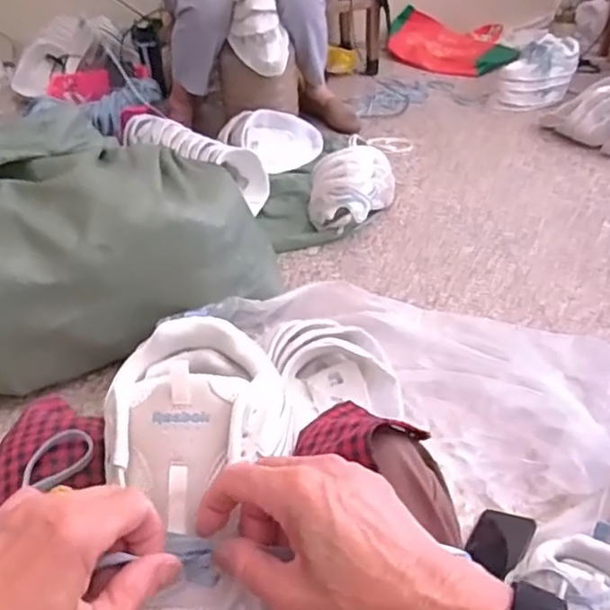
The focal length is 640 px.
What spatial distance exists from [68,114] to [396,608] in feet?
4.13

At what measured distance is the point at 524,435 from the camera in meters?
0.96

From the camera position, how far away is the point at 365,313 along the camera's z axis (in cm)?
116.2

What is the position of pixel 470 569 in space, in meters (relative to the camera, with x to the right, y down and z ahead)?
(0.076, 0.122, 0.298)

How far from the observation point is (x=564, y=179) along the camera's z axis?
5.130ft

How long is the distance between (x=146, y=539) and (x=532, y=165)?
152.1 centimetres

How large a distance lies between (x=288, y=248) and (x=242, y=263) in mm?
277

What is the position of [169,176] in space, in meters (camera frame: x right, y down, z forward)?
(-0.226, -0.214, 1.075)

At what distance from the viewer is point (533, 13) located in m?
2.26

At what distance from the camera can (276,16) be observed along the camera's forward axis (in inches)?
59.16

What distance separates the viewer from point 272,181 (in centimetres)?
155.7

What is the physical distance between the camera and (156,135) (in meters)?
1.54

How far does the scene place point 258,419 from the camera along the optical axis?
0.38 meters

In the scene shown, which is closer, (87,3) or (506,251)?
(506,251)

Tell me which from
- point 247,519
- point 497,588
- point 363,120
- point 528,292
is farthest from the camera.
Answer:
point 363,120

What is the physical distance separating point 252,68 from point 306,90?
294 millimetres

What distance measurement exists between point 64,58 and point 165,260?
4.697 feet

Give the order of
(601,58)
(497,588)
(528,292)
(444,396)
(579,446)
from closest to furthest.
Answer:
(497,588)
(579,446)
(444,396)
(528,292)
(601,58)

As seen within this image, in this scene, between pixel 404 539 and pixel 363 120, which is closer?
pixel 404 539

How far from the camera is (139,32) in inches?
77.39

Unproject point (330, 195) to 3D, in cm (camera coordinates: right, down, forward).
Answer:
(5.4, -23.0, 135.6)

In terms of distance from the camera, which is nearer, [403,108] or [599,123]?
[599,123]

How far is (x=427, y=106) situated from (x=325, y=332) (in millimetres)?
1144
